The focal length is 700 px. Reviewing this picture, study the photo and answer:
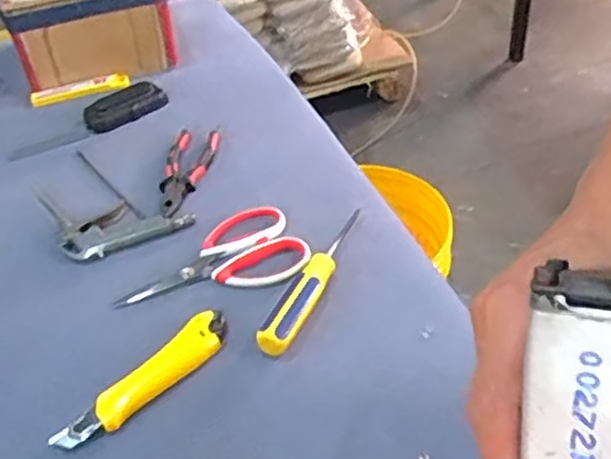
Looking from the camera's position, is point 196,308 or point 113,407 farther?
point 196,308

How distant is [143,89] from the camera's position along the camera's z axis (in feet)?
2.99

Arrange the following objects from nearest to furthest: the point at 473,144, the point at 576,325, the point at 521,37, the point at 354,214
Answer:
the point at 576,325 → the point at 354,214 → the point at 473,144 → the point at 521,37

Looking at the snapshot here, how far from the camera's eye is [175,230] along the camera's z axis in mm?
724

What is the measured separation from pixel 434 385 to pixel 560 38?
2.06 metres

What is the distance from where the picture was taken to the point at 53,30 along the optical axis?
2.944 ft

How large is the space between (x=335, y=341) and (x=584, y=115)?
1763 mm

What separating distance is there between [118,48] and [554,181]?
1374 millimetres

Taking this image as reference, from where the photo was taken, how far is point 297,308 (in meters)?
0.61

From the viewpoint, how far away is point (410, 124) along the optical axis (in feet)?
7.01

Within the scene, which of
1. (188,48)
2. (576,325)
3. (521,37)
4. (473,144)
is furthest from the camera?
(521,37)

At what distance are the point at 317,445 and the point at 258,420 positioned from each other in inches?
1.95

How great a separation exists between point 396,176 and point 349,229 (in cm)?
74.8

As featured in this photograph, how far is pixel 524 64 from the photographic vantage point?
7.633ft

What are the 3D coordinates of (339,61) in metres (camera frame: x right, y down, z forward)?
(0.103, -0.517, 2.152)

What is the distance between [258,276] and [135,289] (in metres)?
0.12

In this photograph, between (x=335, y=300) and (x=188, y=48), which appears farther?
(x=188, y=48)

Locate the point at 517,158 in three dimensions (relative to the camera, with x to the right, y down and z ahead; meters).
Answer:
(0.599, -0.201, 2.023)

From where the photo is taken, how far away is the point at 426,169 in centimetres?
200.4

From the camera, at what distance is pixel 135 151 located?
0.82 metres

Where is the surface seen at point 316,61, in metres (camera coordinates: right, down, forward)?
(0.031, -0.510, 2.117)

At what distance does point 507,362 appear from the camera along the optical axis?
10.88 inches

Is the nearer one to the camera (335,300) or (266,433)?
(266,433)
